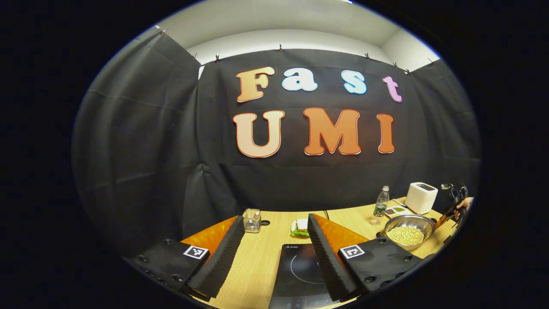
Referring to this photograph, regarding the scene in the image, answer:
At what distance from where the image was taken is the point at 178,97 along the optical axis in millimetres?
575

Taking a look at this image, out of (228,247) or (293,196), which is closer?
(228,247)

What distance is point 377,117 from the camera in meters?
0.64

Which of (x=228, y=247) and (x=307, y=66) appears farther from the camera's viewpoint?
(x=307, y=66)

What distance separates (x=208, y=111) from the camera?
77.7cm

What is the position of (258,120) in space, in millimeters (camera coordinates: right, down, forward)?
(-94, -224, 757)

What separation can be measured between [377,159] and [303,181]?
495 mm

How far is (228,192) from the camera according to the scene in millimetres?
826

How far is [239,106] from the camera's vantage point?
76.6 cm

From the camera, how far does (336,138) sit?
70.2 centimetres

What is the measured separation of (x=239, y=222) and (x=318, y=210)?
0.78 metres

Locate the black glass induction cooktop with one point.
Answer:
[300, 275]

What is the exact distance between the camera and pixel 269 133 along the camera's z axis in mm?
755

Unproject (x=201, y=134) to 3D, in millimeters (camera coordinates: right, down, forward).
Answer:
(-460, -142, 762)

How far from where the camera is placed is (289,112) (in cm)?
72.5

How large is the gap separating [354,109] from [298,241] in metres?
0.82

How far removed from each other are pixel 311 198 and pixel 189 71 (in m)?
1.25

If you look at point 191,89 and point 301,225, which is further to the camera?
point 191,89
